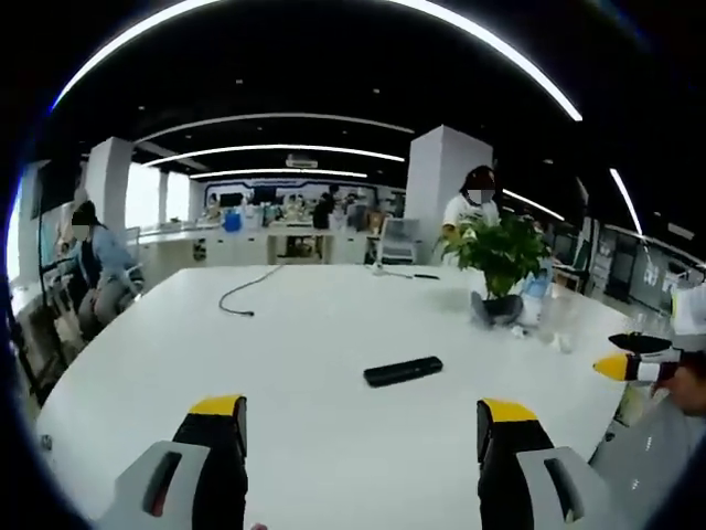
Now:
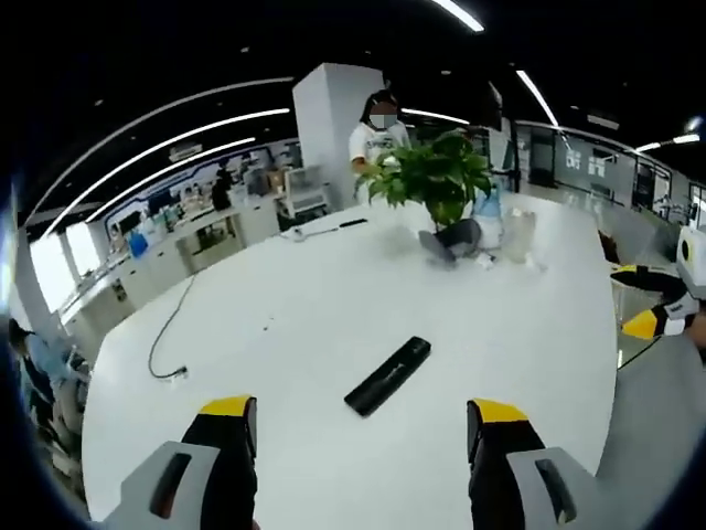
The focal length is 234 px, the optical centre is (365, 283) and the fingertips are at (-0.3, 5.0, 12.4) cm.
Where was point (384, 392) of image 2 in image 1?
[396, 379]
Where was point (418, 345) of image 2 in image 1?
[435, 362]
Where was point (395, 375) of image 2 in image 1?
[411, 373]
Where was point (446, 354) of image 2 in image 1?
[453, 376]
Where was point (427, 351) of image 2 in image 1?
[439, 368]
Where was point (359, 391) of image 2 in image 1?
[378, 371]
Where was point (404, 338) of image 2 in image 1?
[427, 356]
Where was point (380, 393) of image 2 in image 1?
[393, 378]
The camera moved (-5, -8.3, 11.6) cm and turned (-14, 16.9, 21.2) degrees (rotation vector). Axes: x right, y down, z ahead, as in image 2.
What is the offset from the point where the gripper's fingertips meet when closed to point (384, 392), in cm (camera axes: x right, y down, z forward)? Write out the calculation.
In image 1: (396, 379)
Lens distortion: small
Without the rotation = (396, 379) rotated by (14, -16.9, -21.2) degrees = (348, 313)
Shift in y = 313 − 392 = -79 px
Pixels from centre = 313 − 283 = 30 px
Depth = (focal length × move down − pixels from centre × move ahead) ÷ shift = (234 × (-8.3) − 30 × 11.6) ÷ (-79) = (-1942.2 − 348) ÷ (-79) = -2290.2 ÷ (-79) = 29.0 cm
Right of the camera ≈ 2.5 cm
Down from the camera ≈ 14.6 cm
Offset = (right, down, depth) − fingertips = (2.5, 14.6, 29.0) − (-0.3, 5.0, 12.4) = (2.8, 9.6, 16.6) cm
Would the fingertips close on that exact spot? no
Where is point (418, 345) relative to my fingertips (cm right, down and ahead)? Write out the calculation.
In image 1: (435, 362)
Lens distortion: small
Without the rotation = (435, 362) rotated by (14, -16.9, -21.2) degrees = (375, 285)
Shift in y = 285 − 345 = -60 px
Pixels from centre = 285 − 283 = 2 px
Depth = (focal length × move down − pixels from centre × move ahead) ÷ shift = (234 × (-8.3) − 2 × 11.6) ÷ (-60) = (-1942.2 − 23.2) ÷ (-60) = -1965.4 ÷ (-60) = 32.8 cm
Right of the camera ≈ 7.7 cm
Down from the camera ≈ 8.9 cm
Offset = (right, down, depth) − fingertips = (7.7, 8.9, 32.8) − (-0.3, 5.0, 12.4) = (8.0, 3.9, 20.4) cm
Would the fingertips close on that exact spot? no
